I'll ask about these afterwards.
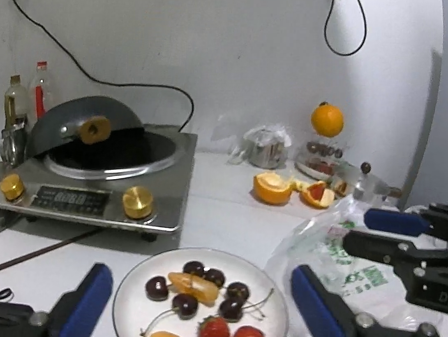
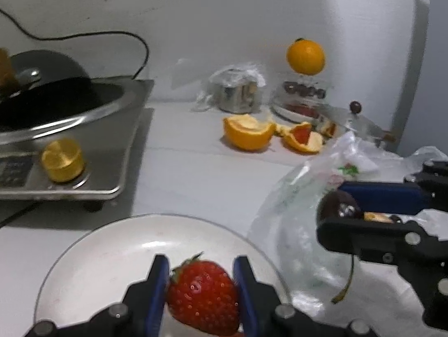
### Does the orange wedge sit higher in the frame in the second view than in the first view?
yes

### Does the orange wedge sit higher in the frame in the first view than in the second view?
no

